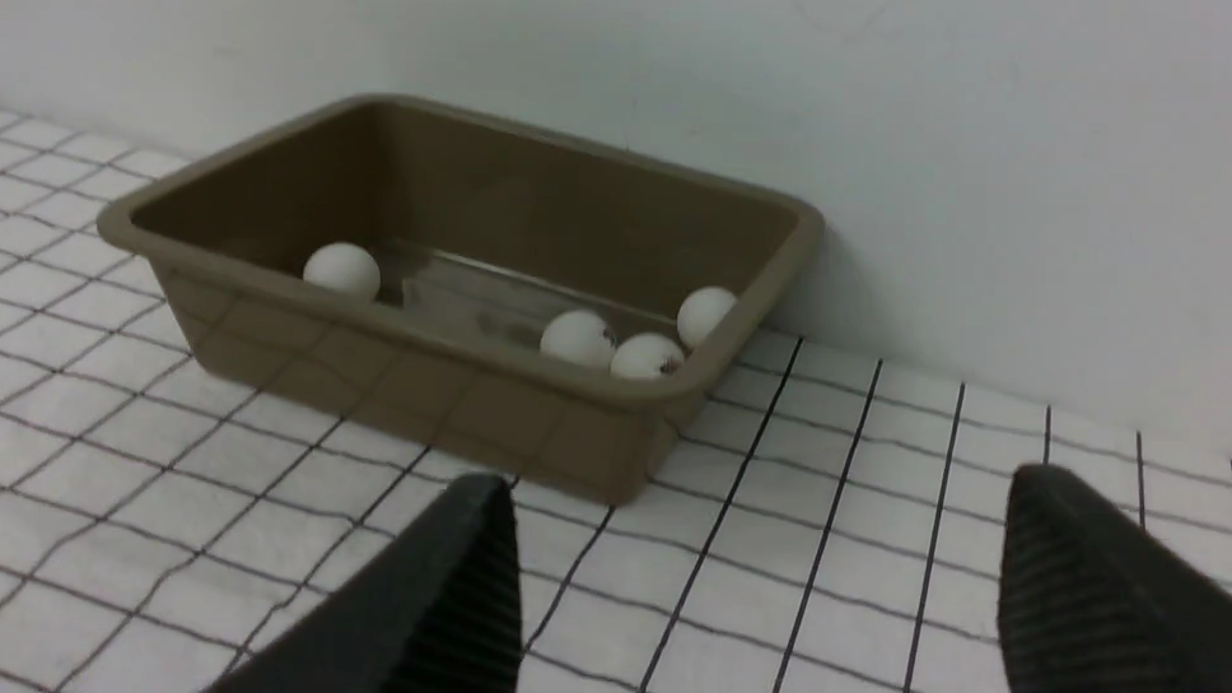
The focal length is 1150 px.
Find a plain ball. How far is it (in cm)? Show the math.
Position in the image: (336, 261)
Edge pixels: (310, 256), (380, 280)
Span in the image = √((380 - 310)² + (280 - 256)²) = 74 px
True span ≈ 3.8 cm
Distance from the camera = focal length · true span / span in the image = 1150 · 3.8 / 74 = 59.1 cm
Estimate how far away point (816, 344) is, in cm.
67.5
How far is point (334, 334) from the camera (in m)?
0.515
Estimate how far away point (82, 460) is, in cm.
51.3
